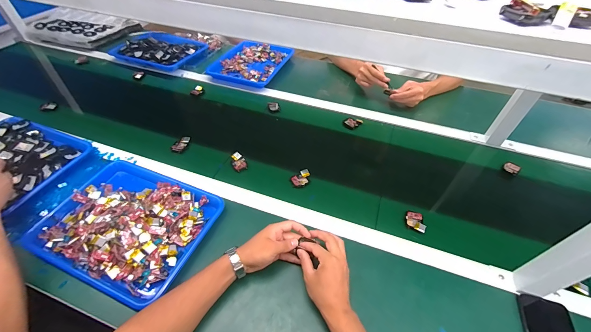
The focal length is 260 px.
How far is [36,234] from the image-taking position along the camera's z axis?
0.523 meters

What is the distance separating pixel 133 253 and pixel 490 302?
654 mm

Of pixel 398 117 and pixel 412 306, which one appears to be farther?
pixel 398 117

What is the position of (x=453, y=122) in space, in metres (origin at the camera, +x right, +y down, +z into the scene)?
(0.502, -0.138, 0.840)

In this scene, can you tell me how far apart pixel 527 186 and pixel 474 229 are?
0.615ft

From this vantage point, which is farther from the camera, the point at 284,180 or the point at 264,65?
the point at 264,65

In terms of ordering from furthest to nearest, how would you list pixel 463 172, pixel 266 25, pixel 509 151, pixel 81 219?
pixel 463 172 → pixel 509 151 → pixel 81 219 → pixel 266 25

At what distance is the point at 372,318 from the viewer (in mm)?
467

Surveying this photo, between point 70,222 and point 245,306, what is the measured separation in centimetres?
41.1

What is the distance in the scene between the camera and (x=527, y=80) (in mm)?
289

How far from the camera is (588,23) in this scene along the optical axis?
0.273 meters

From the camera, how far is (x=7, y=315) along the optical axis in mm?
412

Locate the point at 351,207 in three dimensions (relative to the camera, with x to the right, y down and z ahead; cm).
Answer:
(12.9, 9.5, 60.8)

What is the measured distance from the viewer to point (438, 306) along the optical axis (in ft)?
1.542

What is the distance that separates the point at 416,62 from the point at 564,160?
2.075 feet

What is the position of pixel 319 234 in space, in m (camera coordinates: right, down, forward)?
(0.045, 0.128, 0.494)

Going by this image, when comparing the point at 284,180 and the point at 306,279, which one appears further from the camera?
the point at 284,180

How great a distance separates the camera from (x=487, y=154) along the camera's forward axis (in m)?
0.773

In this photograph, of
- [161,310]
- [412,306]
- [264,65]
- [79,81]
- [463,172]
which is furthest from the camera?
[79,81]

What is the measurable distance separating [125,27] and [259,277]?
4.115 ft

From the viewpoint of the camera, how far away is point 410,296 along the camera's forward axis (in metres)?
0.485

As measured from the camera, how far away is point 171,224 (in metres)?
0.538

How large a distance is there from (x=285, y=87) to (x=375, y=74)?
0.344 m
